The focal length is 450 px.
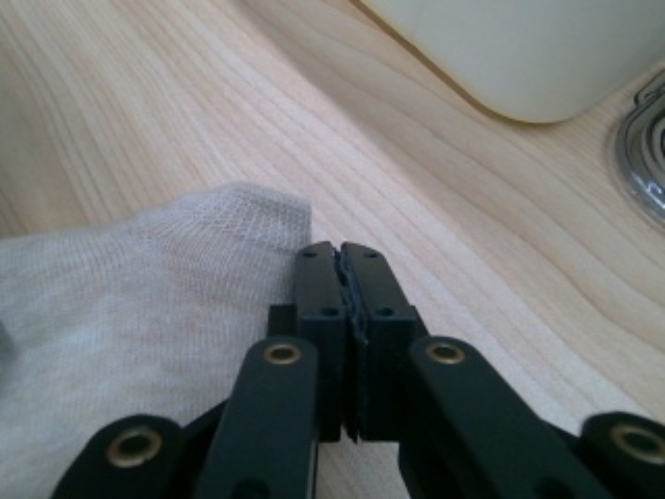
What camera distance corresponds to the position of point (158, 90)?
0.140 meters

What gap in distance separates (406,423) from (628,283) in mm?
96

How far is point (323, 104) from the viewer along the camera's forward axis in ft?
0.486

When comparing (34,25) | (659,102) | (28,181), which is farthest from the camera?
(659,102)

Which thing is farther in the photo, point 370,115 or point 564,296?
point 370,115

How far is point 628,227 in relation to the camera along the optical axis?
0.143 metres

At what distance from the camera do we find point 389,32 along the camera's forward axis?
17.1 cm

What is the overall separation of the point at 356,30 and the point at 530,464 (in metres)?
0.161

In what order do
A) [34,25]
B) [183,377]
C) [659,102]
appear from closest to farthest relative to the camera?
[183,377] < [34,25] < [659,102]

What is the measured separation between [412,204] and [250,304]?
6.8 centimetres

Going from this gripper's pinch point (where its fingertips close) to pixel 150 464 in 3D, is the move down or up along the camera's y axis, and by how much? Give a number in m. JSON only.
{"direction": "down", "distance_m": 0.016}

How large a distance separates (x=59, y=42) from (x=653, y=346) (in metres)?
0.200

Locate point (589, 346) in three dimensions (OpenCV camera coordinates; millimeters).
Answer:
(66, 25, 121)

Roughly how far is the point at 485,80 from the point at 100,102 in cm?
12.1

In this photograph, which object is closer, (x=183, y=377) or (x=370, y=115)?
(x=183, y=377)

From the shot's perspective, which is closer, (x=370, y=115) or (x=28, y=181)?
(x=28, y=181)

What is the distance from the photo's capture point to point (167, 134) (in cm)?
13.2

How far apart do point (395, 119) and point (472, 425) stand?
0.116 m

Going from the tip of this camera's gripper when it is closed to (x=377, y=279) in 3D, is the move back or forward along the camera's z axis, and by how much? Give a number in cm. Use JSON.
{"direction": "back", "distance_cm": 3.1}

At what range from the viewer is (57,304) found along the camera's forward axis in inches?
3.56

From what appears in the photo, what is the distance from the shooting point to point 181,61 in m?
0.148

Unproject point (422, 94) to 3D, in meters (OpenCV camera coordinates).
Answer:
(0.031, -0.053, 0.157)

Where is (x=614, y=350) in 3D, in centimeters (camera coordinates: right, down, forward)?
(7.2, 2.6, 12.2)

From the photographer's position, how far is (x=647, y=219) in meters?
0.146

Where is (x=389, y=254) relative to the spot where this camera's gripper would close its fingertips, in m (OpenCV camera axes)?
(0.016, -0.005, 0.012)

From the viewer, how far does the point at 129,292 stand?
0.095 meters

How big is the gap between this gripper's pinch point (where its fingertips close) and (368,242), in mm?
18
